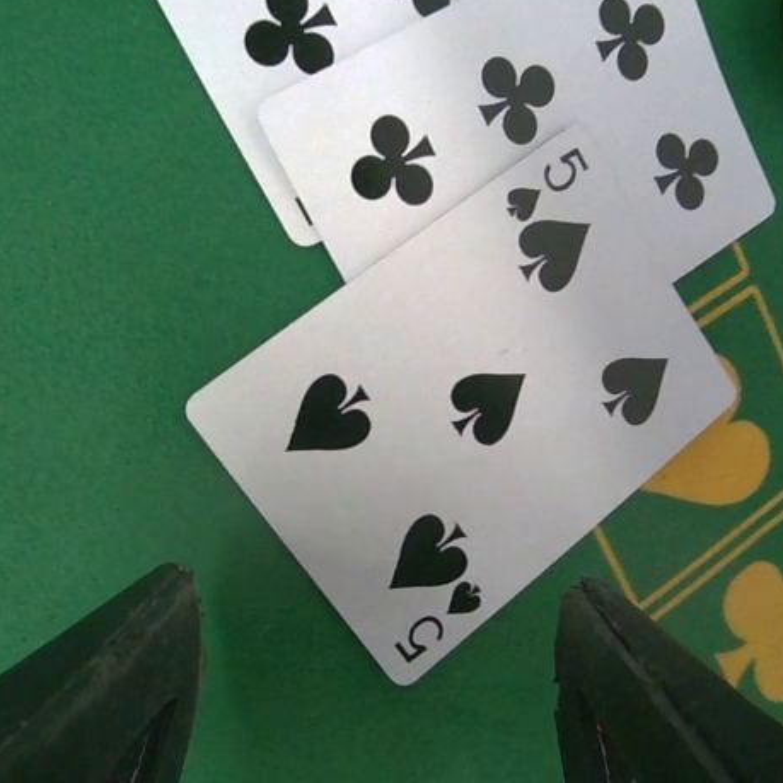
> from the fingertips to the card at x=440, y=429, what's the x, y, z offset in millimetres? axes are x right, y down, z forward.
[9, -24, 19]
